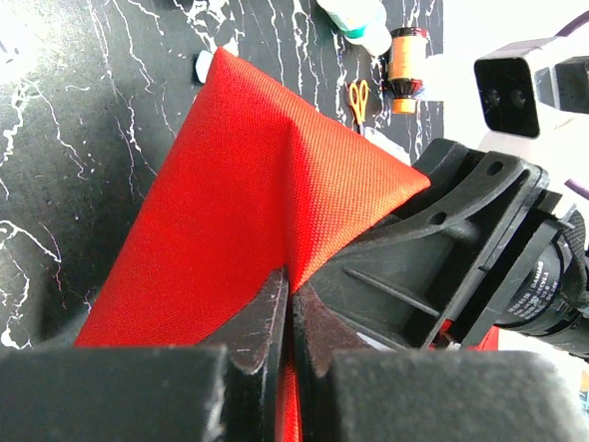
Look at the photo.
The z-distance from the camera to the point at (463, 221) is 17.0cm.
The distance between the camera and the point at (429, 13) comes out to 59.2cm.
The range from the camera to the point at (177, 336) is 16.2cm.
